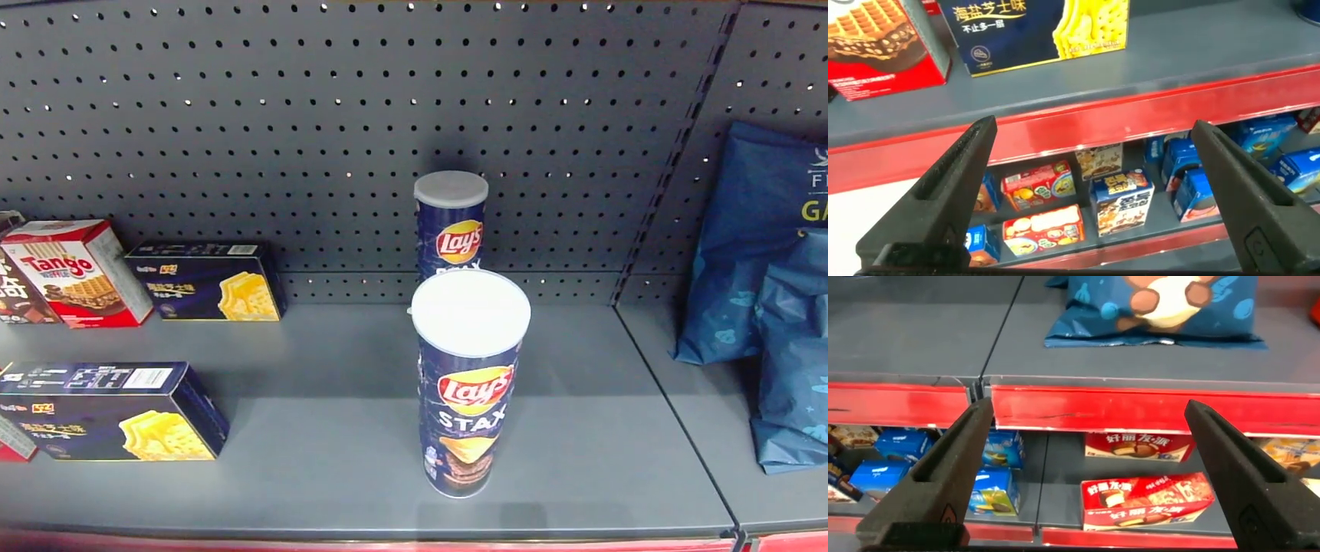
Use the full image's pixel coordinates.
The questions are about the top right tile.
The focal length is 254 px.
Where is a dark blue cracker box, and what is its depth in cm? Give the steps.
Pixel: (1036, 30)
Edges: (953, 38), (1126, 38)
Apparent size = 1126 - 953 = 173 px
Actual size ≈ 16.3 cm
Distance from the camera = focal length * actual size / apparent size = 254 * 16.3 / 173 = 23.9 cm
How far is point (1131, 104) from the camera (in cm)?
22.0
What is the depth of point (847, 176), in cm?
21.6
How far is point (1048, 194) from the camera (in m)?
0.560
